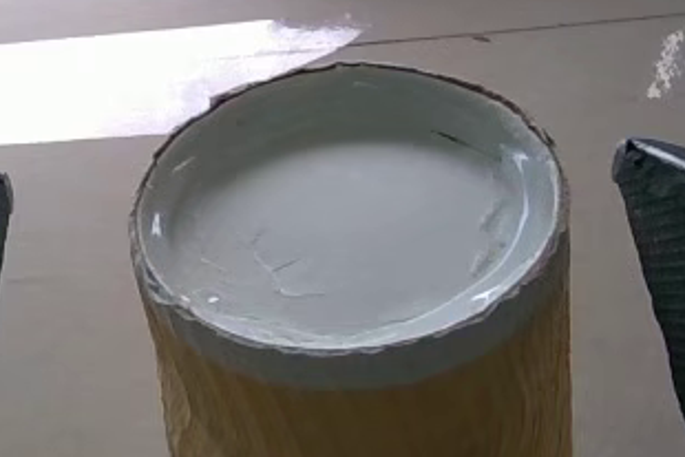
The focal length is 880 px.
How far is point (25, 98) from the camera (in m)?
0.279
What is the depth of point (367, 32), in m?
0.281
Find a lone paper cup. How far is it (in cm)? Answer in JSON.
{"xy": [352, 363], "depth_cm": 8.6}
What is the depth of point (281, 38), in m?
0.286
